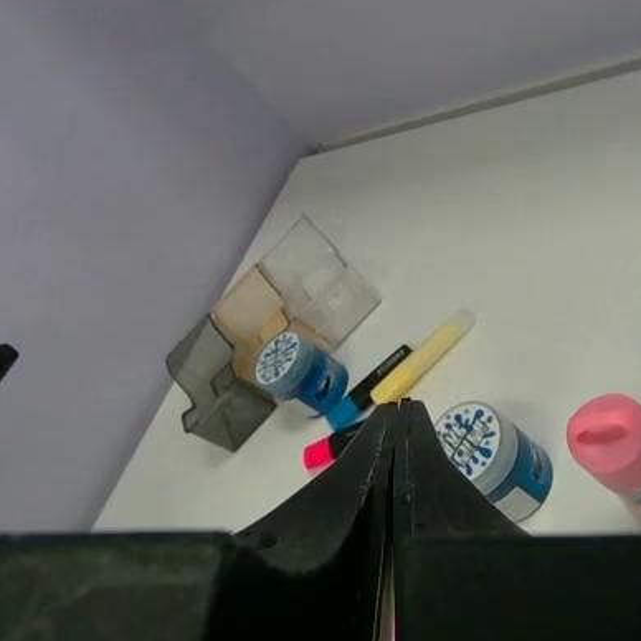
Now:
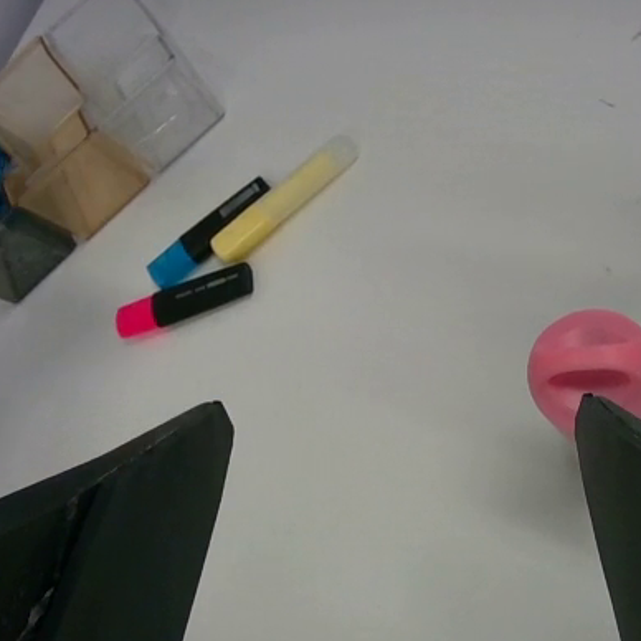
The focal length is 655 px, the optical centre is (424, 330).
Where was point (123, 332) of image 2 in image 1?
[308, 465]
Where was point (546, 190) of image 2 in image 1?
[612, 332]
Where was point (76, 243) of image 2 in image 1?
[277, 404]
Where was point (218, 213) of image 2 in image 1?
[376, 373]
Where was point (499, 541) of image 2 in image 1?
hidden
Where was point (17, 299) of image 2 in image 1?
[234, 449]
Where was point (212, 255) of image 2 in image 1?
[371, 403]
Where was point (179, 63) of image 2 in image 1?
[348, 271]
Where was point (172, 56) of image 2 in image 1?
[344, 267]
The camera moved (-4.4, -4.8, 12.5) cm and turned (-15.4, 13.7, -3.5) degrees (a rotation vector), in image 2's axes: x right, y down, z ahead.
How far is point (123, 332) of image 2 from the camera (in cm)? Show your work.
Same point in image 1: (308, 465)
Lens distortion: small
Corrected for the turn = (308, 465) rotated by (15.4, -13.7, 3.5) degrees = (136, 277)
Disparity in y = 277 - 332 = -55 px
Pixels from centre = 277 - 330 = -53 px
Depth = (focal length * move down - pixels from centre * move ahead) / disparity = (655 * (-4.8) - (-53) * 12.5) / (-55) = (-3144 - (-662.5)) / (-55) = -2481.5 / (-55) = 45.1 cm
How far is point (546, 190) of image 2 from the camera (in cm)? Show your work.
Same point in image 1: (612, 332)
Lens distortion: small
Corrected for the turn = (612, 332) rotated by (15.4, -13.7, 3.5) degrees = (458, 161)
Disparity in x = 458 - 546 = -88 px
Pixels from centre = 458 - 424 = 34 px
Depth = (focal length * move right - pixels from centre * move ahead) / disparity = (655 * (-4.4) - 34 * 12.5) / (-88) = (-2882 - 425) / (-88) = -3307 / (-88) = 37.6 cm
